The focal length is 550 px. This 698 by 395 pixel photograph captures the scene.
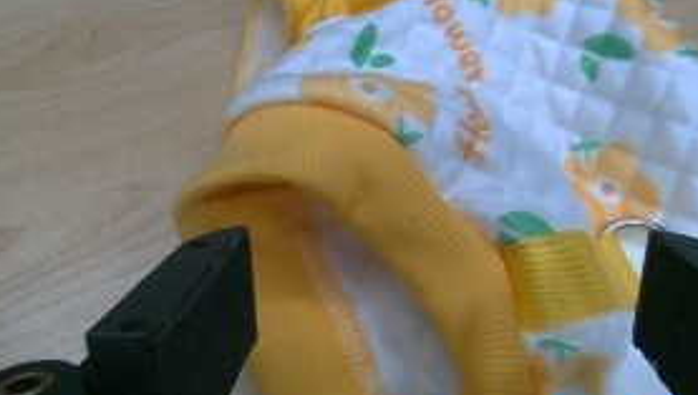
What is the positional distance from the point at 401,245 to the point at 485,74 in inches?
2.56

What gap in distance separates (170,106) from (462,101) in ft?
0.308

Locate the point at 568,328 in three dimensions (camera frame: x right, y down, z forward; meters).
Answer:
(0.045, 0.027, 0.108)

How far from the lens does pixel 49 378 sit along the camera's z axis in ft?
0.212

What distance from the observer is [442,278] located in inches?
4.46

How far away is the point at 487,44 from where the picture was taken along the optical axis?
0.505ft

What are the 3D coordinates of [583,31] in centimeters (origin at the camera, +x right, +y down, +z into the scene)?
(6.6, -4.7, 15.1)

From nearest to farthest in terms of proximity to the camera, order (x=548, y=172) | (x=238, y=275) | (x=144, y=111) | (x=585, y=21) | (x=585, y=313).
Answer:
(x=238, y=275) < (x=585, y=313) < (x=548, y=172) < (x=585, y=21) < (x=144, y=111)

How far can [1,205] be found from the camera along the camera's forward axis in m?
0.157

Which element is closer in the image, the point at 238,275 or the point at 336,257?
the point at 238,275

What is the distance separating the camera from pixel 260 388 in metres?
0.121

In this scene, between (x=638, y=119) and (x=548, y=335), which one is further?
(x=638, y=119)

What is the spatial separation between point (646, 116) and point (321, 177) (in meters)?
0.091

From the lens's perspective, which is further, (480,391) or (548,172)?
(548,172)

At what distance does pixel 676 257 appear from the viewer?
7.9 centimetres

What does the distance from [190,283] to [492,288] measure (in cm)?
6.3

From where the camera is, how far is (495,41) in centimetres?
15.4

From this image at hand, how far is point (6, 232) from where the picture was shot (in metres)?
0.153

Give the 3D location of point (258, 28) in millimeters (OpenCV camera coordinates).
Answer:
(-30, -57, 193)

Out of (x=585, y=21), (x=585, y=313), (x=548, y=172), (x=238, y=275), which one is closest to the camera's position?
(x=238, y=275)

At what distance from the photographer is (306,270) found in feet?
0.422

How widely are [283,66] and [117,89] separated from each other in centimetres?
7.1

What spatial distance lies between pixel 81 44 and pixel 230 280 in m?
0.138
